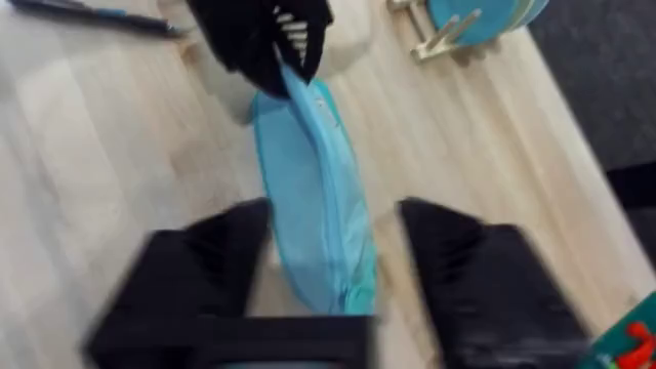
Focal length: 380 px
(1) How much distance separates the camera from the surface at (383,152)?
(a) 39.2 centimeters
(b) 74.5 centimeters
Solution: a
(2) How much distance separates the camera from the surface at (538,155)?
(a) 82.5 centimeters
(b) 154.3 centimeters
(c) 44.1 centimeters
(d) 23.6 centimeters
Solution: c
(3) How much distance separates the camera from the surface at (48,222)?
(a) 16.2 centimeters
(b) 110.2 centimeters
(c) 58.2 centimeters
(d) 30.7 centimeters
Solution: d
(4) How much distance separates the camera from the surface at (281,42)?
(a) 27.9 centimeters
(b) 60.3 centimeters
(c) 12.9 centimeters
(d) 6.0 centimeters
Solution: a
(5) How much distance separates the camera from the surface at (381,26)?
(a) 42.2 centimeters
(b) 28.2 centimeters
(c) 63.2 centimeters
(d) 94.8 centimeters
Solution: a
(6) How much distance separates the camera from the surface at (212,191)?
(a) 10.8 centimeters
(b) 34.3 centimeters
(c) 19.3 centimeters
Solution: b
